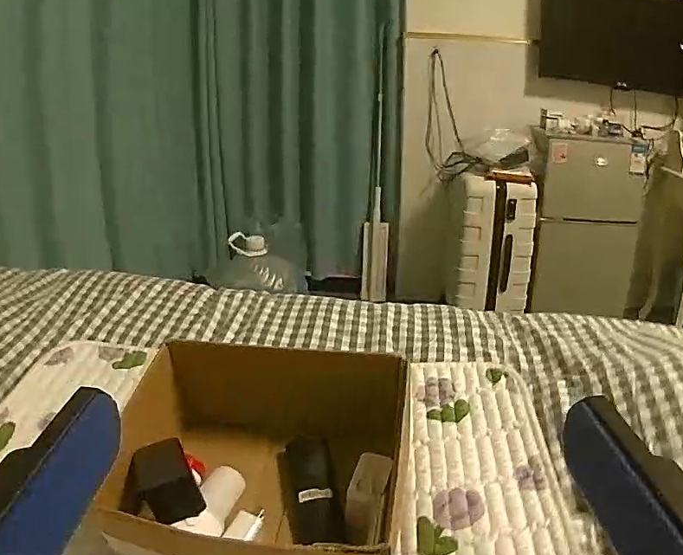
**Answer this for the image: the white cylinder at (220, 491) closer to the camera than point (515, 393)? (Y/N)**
Y

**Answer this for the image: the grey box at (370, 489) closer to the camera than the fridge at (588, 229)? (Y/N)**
Y

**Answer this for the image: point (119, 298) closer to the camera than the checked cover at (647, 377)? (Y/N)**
N

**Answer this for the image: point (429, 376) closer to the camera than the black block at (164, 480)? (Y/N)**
N

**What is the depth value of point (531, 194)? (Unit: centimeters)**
~175.3 cm

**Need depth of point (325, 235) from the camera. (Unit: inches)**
~94.5 in

